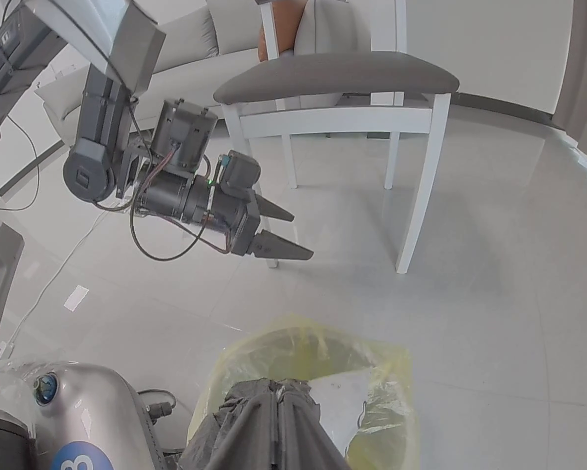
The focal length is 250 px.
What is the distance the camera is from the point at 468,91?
142.2cm

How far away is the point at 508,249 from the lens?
619mm

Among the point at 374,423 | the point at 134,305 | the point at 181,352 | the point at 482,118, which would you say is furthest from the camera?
the point at 482,118

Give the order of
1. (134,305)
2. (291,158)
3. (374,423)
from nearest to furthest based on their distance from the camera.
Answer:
(374,423), (134,305), (291,158)

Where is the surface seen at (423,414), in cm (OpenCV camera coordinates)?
(24.7, 31.9, 37.3)

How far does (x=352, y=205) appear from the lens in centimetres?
83.4

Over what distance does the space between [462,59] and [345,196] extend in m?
1.418

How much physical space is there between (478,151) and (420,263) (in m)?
0.818

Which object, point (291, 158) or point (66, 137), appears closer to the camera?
point (291, 158)

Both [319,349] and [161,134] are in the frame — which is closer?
[161,134]

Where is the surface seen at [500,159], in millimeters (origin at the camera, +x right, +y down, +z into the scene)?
(934, -360, 975)

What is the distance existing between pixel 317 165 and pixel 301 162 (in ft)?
0.261

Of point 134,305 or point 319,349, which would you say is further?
point 134,305

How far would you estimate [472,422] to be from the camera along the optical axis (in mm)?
342

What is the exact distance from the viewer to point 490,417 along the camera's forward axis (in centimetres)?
33.9

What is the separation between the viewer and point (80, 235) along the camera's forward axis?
0.961 meters

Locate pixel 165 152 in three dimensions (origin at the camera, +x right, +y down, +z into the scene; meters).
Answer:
(-0.124, -0.084, 0.230)

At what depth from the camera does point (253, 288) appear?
63.8 centimetres

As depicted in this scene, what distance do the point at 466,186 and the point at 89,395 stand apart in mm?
1164

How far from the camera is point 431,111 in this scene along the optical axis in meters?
0.360

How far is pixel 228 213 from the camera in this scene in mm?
269

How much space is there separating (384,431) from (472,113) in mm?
1884

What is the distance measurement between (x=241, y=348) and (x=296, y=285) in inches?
14.33
